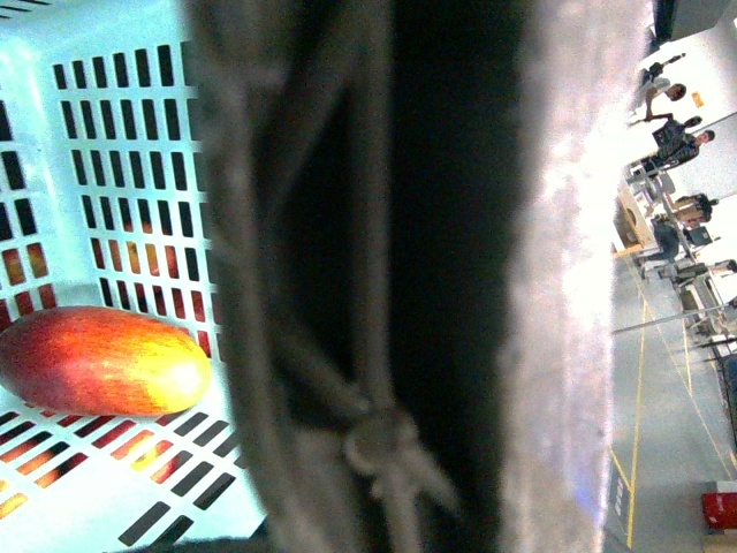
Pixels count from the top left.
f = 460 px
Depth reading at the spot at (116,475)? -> 24.4 centimetres
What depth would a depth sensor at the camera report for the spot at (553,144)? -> 8.7 centimetres
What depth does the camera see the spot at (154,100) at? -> 25.1 centimetres
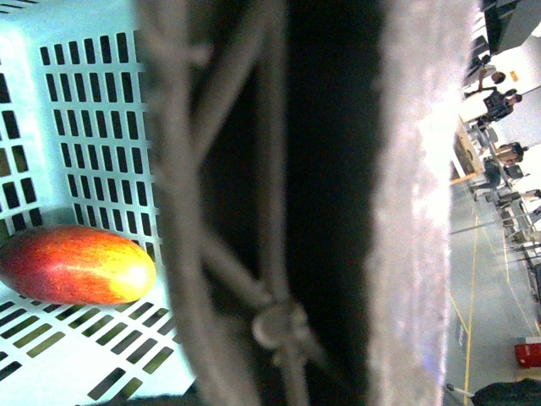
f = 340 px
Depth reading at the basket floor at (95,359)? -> 24.1 centimetres
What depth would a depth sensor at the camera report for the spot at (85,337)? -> 25.6 centimetres
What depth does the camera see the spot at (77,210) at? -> 32.0 centimetres
